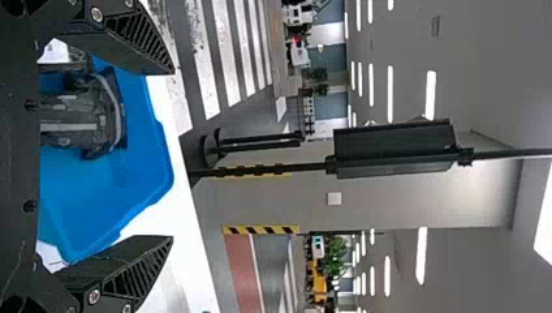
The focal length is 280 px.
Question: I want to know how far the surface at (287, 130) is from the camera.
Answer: 8.29 metres

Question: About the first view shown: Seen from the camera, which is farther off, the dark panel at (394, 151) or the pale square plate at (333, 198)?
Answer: the pale square plate

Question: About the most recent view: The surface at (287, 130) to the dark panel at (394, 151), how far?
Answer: 6.64 metres

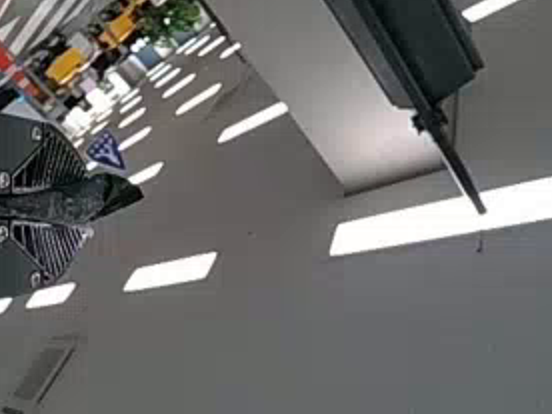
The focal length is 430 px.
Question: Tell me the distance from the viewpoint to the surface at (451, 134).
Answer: 2.83 metres

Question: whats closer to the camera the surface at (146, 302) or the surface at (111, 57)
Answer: the surface at (146, 302)

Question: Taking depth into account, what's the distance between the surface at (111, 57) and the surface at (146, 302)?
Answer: 7.71 metres

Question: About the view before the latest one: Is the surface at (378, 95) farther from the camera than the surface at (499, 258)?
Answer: yep

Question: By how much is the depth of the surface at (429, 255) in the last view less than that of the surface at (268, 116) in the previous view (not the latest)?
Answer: 3.57 metres

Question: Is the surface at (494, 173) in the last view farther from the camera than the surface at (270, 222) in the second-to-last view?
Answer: nope

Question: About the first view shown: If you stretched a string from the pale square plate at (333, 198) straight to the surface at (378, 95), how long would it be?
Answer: 5.42 metres

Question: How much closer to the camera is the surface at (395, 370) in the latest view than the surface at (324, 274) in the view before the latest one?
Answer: 8.09 metres

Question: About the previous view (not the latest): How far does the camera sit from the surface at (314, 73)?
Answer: 11.13 metres

